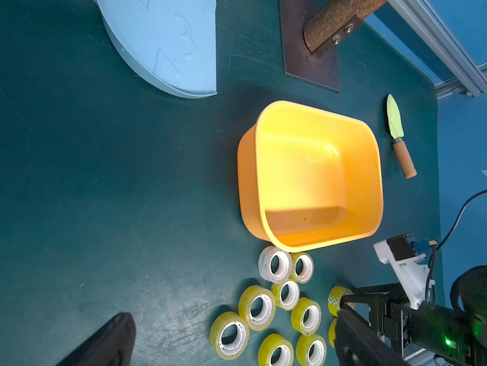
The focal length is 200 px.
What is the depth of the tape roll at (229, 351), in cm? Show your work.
Physical size ≈ 4.8 cm
Opposite edges: (213, 323), (244, 348)
Size in the image = √((244 - 213)² + (348 - 323)²) = 40 px
Distance from the camera = focal length · physical size / size in the image = 200 · 4.8 / 40 = 24.0 cm
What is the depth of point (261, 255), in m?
0.280
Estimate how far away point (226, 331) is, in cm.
24.9
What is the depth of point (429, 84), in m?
0.607
